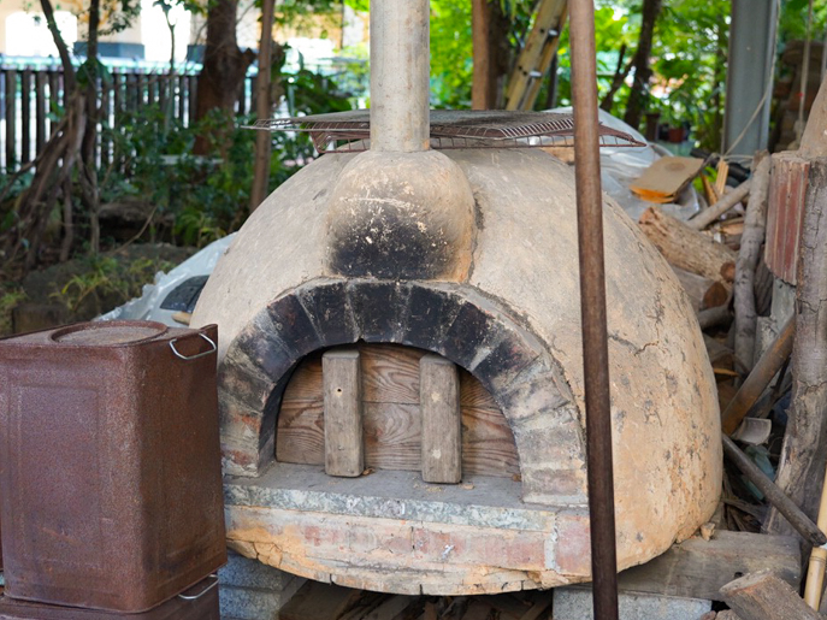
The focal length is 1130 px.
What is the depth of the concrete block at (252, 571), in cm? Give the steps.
Opposite edges: (222, 566), (284, 588)
True span: about 18.0 cm
Span in the image = sqrt((284 - 222)^2 + (588 - 566)^2) = 66 px
Depth = focal length * true span / span in the image = 1130 * 18.0 / 66 = 308.2 cm
